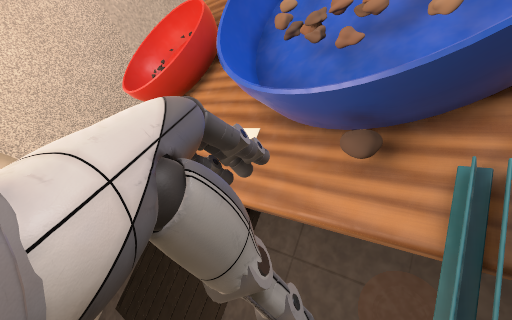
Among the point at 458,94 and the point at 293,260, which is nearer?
the point at 458,94

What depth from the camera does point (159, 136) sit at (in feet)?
0.30

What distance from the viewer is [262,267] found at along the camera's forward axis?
0.11m

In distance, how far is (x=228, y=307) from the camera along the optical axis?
1.29m

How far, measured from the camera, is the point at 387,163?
418 millimetres

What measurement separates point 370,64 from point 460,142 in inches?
8.57

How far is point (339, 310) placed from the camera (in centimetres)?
101.4

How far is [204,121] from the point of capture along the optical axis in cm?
13.1

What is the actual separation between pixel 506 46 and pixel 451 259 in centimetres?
23.9

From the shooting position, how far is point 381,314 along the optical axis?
0.93 m

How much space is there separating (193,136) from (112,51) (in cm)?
188.0

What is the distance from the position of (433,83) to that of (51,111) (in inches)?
68.50

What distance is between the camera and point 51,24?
56.34 inches

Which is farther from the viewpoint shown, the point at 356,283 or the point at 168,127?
the point at 356,283

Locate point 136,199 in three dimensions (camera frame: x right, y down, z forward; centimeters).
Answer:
(-3.0, 1.0, 6.9)

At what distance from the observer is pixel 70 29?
4.901 feet

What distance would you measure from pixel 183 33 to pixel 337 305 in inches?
48.55

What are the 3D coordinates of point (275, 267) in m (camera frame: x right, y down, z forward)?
(0.089, 0.490, 1.244)

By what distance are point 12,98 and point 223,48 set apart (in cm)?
132.6

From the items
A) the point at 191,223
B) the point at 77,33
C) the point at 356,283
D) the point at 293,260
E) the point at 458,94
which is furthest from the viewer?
the point at 77,33

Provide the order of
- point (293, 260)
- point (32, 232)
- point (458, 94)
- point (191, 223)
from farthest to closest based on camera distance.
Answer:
point (293, 260), point (458, 94), point (191, 223), point (32, 232)

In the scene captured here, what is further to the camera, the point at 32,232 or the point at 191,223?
the point at 191,223

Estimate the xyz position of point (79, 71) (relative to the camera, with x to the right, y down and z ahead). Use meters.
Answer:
(-0.997, -0.500, 1.541)
